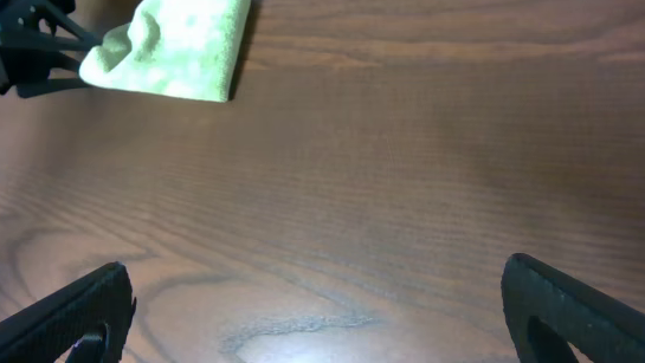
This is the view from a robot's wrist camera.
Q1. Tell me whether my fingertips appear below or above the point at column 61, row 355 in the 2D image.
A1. Above

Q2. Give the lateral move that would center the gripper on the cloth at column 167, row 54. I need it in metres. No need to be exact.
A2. 0.14 to the left

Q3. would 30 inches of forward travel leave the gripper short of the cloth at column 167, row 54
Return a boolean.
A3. False

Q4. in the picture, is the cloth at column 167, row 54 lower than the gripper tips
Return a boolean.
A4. False

